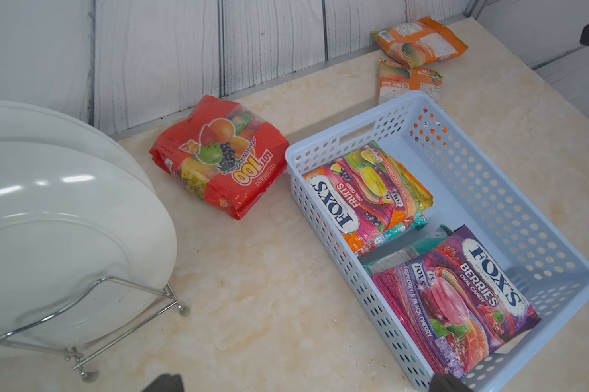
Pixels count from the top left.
true width of the red candy bag seen at [221, 151] = 15.2 centimetres
the pale blue basket range from camera = 39.9 centimetres
